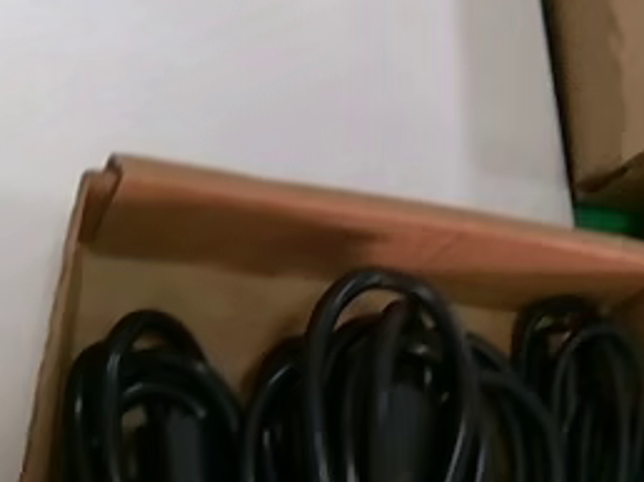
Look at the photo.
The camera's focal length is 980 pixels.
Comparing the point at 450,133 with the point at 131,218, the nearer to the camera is the point at 131,218.
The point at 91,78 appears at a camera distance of 12 inches.
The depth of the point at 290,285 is 12 inches.
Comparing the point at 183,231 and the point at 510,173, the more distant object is the point at 510,173.
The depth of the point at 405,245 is 11 inches.
